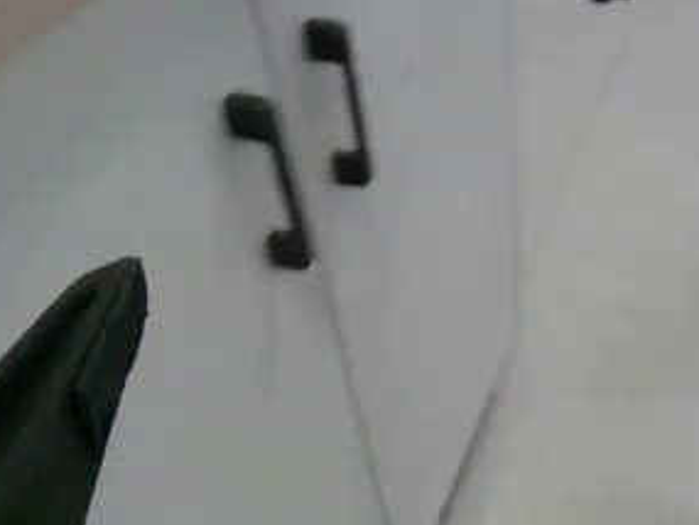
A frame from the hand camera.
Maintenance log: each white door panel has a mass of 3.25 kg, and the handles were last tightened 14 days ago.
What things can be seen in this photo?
Two dark handles, white door-like panels, a pale surface on the right and a dark gripper finger are in view.
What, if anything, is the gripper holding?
Nothing that can be seen.
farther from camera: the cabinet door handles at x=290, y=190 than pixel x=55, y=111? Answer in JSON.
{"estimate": true}
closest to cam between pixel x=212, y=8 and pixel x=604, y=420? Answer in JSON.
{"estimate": "pixel x=212, y=8"}
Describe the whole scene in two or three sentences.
A white surface that looks like a pair of cabinet doors fills most of the view, with two dark handles on either side of a thin seam. A dark, pointed gripper finger reaches in from the lower left, and a pale surface lies on the right. The picture is tilted and somewhat blurry.
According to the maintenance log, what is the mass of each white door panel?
3.25 kg
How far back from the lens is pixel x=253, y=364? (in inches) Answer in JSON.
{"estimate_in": 17.6}
